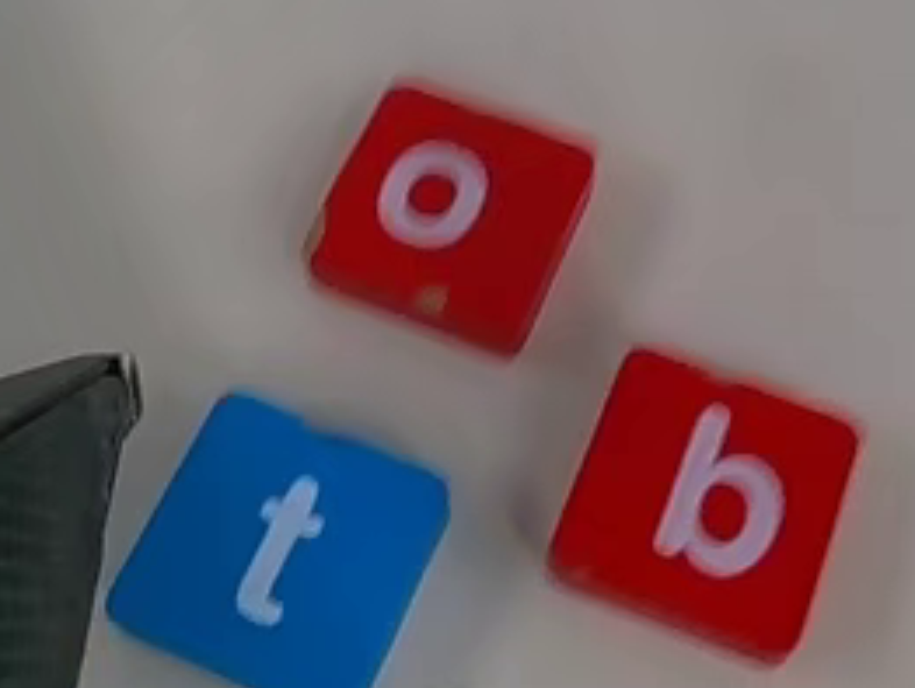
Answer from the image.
Question: Measure the width of the red block near <707, 497> from the image. Roughly is fine.
Answer: 3 cm

Question: Distance of the red block near <707, 497> from the lens? Roughly is fine.
Answer: 17 cm

